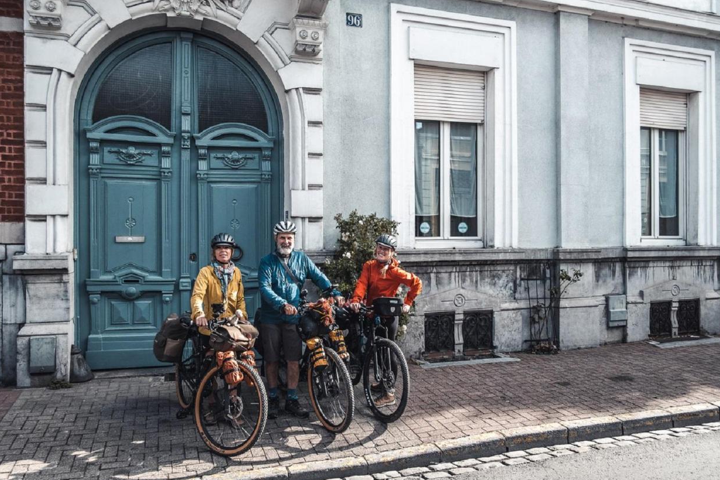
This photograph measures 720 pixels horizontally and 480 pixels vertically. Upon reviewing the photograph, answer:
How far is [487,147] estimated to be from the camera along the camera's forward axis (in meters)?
8.96

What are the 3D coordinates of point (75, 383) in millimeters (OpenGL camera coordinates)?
(-3252, -1636, -6873)

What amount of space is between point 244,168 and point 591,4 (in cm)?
585

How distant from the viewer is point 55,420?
18.4ft

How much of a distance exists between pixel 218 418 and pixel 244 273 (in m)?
2.89

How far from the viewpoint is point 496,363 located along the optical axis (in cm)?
813

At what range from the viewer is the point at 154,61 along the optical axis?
7.52 metres

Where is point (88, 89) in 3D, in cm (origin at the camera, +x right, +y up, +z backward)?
(-330, 182, -729)

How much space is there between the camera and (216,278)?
566 cm

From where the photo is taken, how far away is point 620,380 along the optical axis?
7.14 meters

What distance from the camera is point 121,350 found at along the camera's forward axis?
7327mm

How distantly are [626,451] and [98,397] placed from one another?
5.20 meters

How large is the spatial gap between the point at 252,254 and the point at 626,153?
614cm

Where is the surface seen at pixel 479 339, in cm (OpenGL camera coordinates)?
(174, -144, -870)

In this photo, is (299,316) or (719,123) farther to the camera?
(719,123)

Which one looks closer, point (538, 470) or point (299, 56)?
point (538, 470)

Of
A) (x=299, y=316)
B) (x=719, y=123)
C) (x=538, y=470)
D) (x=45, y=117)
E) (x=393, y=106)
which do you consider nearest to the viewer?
(x=538, y=470)

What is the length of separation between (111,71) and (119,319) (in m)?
3.06

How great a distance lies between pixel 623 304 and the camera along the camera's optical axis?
9417 mm

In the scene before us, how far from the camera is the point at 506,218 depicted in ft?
29.1

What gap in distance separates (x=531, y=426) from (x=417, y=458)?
1.27 meters

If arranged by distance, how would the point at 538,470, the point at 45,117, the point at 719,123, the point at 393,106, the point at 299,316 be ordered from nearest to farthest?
1. the point at 538,470
2. the point at 299,316
3. the point at 45,117
4. the point at 393,106
5. the point at 719,123

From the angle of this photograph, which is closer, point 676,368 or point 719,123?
point 676,368
